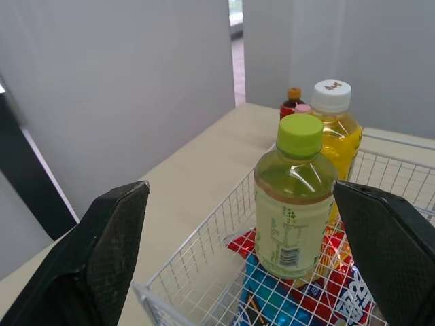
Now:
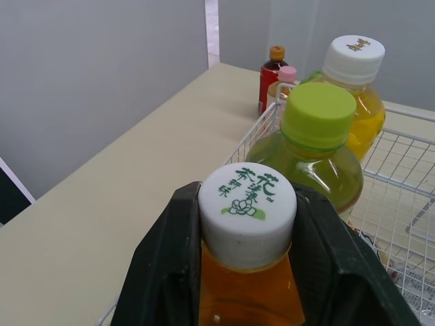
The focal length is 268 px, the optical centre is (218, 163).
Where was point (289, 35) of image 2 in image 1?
[308, 77]
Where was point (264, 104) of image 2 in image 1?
hidden
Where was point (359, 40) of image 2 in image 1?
[334, 83]
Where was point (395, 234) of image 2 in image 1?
hidden
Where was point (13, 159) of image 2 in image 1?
[66, 183]
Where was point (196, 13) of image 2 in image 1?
[223, 60]
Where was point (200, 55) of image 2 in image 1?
[227, 96]
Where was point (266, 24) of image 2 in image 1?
[286, 68]
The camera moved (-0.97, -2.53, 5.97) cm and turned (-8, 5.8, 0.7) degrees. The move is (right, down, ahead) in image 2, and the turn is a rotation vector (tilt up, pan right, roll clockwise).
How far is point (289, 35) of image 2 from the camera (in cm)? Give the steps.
Same point in image 1: (308, 77)
Lens distortion: small
Corrected for the turn = (308, 77) rotated by (8, -5.8, -0.7) degrees = (282, 36)
Shift in x = 282 - 289 = -7 px, too small to triangulate
Estimated depth ≈ 82.0 cm
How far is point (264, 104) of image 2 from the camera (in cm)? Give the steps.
Same point in image 1: hidden, so can't triangulate
Estimated depth ≈ 55.2 cm
